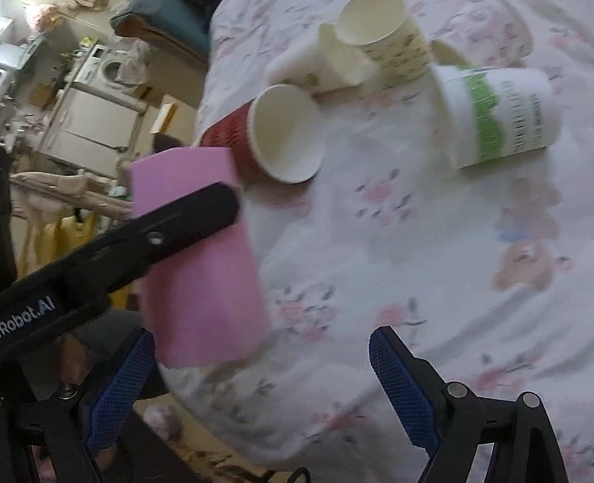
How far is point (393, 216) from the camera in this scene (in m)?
0.212

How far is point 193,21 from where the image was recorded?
0.471 metres

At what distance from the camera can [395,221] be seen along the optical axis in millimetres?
210

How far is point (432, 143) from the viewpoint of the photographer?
20.4 cm

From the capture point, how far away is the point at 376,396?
0.541ft

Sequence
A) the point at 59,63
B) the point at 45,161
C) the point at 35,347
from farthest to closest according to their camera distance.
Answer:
1. the point at 59,63
2. the point at 45,161
3. the point at 35,347

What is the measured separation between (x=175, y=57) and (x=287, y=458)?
70.8 centimetres

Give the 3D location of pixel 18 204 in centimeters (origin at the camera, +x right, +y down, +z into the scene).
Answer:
(-136.0, -20.6, 95.6)

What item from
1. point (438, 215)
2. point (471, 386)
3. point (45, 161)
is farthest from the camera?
point (45, 161)

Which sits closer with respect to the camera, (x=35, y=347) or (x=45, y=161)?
(x=35, y=347)

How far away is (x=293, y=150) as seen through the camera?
26.8 centimetres

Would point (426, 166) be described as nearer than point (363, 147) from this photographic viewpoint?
Yes

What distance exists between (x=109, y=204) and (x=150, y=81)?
80.4 cm

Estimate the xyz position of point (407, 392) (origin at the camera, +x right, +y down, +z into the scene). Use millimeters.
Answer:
(36, 47, 80)

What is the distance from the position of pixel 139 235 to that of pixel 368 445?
18.6 centimetres

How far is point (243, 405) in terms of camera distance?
8.66 inches

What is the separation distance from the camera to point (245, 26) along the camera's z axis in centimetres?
41.7

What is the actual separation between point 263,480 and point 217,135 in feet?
1.374

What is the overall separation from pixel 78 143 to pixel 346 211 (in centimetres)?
247.3

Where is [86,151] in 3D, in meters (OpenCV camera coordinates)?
(-1.670, -0.755, 1.848)

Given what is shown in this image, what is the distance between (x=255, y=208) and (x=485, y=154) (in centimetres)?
21.5

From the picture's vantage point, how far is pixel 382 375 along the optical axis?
10.0 cm

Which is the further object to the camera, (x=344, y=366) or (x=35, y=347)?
(x=344, y=366)
